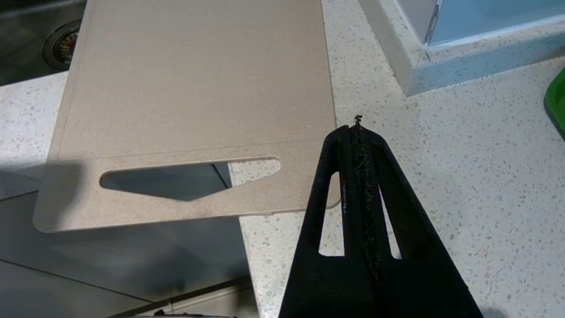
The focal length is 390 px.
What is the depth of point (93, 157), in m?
0.330
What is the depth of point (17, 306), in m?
0.696
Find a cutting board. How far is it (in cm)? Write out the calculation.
Position in the image: (195, 55)
Opposite edges: (66, 83), (331, 83)
Size in pixels = 331 - 66 = 265 px
Physical size ~ 25.1 cm
Depth = focal length * physical size / size in pixels = 390 * 25.1 / 265 = 36.9 cm
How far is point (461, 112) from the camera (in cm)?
34.2
